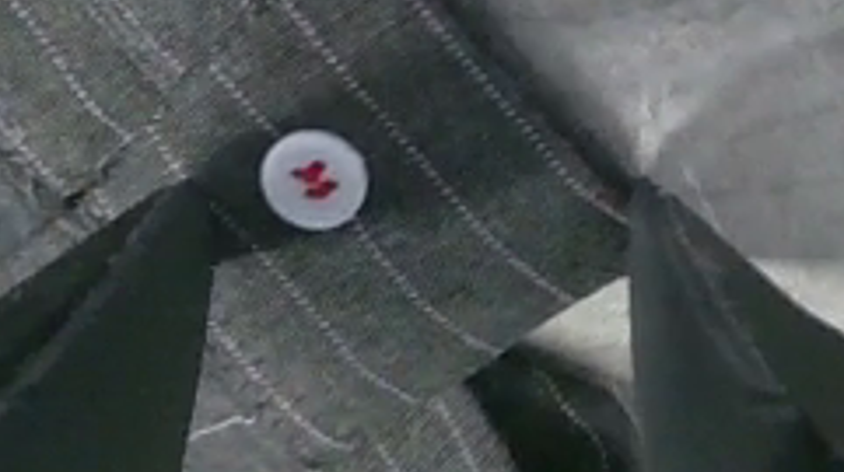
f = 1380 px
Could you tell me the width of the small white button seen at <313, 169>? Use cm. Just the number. 1.1
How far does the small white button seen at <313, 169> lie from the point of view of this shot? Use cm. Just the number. 14.7
